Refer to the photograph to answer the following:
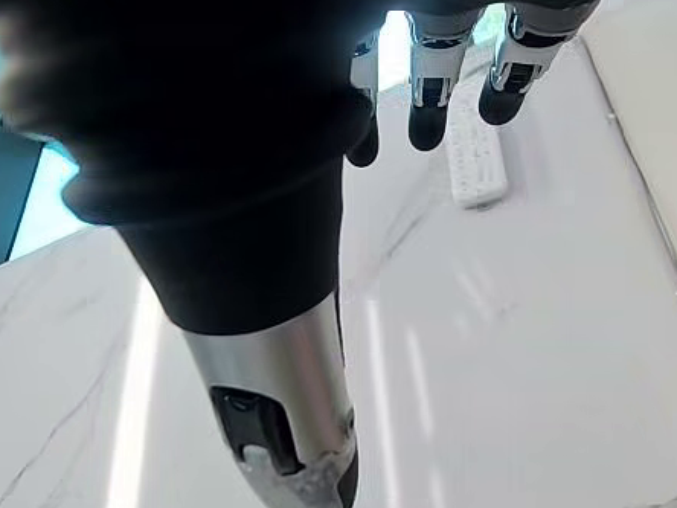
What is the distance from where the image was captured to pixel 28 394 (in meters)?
0.859

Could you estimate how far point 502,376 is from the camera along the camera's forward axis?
548 mm

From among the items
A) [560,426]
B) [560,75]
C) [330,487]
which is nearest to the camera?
[330,487]

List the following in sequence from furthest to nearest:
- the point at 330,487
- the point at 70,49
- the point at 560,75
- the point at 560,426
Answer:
the point at 560,75
the point at 560,426
the point at 330,487
the point at 70,49

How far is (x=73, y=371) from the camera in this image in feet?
2.741

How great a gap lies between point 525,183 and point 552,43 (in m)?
0.563

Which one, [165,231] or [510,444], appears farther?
[510,444]

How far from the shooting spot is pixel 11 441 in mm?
817

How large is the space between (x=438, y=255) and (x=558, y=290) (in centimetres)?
16.2

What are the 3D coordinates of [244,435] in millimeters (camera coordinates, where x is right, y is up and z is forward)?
(-14, -26, 64)

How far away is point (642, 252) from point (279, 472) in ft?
1.967

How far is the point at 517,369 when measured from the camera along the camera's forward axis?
0.545 m

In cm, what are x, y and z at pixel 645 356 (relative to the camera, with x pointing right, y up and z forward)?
(32.7, -11.0, 49.8)

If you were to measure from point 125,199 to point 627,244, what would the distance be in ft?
2.065

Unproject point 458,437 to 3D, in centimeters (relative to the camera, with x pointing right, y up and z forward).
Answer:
(14.2, -21.7, 53.5)

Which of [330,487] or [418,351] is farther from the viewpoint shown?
[418,351]

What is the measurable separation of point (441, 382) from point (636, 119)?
14.87 inches

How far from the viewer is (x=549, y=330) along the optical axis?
55.2 cm

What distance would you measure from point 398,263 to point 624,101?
33.2cm

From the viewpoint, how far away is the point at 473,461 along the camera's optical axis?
51.5 cm

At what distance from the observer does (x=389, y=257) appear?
0.704m

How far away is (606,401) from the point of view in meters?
0.492
